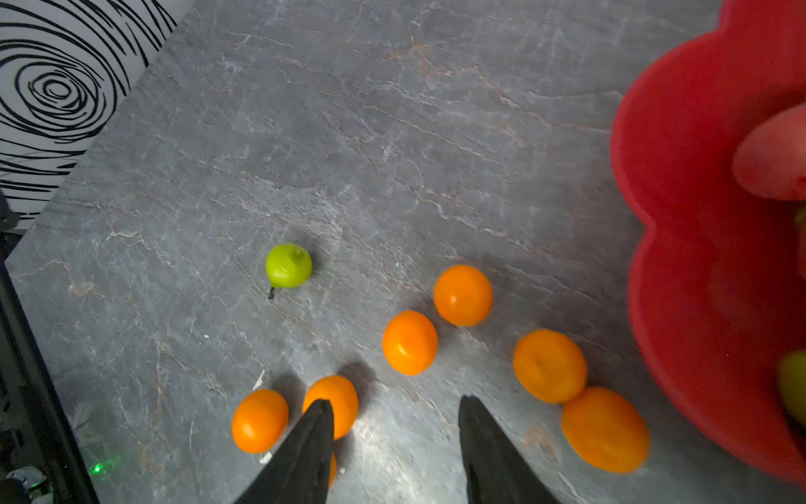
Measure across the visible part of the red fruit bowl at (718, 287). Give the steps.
Real size ~ 15.2 cm
Edges: (708, 33), (708, 436)
Apparent size = 436 - 33 = 403 px
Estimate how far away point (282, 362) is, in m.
0.203
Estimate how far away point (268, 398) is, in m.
0.179
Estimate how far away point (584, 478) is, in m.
0.146
